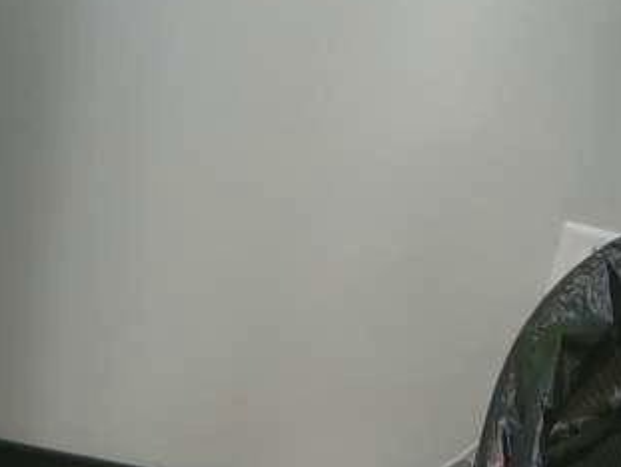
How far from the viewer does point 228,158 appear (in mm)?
824

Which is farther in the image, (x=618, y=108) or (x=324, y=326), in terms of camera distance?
(x=324, y=326)

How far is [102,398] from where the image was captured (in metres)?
0.894

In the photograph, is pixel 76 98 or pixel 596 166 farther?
pixel 76 98

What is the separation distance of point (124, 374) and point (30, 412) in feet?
0.383

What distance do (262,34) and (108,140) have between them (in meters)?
0.189

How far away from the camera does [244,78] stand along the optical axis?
0.808m

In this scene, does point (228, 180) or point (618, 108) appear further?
point (228, 180)

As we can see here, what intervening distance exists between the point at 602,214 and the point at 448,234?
16.0 cm

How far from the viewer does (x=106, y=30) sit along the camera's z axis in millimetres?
819

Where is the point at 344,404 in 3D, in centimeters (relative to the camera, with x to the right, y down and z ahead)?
(3.7, 18.7, 85.4)

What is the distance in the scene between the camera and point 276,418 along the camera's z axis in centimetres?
86.8

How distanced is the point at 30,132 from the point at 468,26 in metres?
0.447

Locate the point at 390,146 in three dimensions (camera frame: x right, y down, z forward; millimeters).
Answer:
(81, -87, 797)

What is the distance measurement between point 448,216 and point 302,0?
0.252 metres

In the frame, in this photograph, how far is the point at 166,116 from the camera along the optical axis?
2.710ft

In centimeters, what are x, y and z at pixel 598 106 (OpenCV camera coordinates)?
(28.5, -12.7, 75.9)

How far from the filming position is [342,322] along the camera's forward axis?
0.838m

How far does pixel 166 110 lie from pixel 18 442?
0.408 meters

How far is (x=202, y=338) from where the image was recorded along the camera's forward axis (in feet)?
2.834

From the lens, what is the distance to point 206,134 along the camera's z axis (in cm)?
82.4
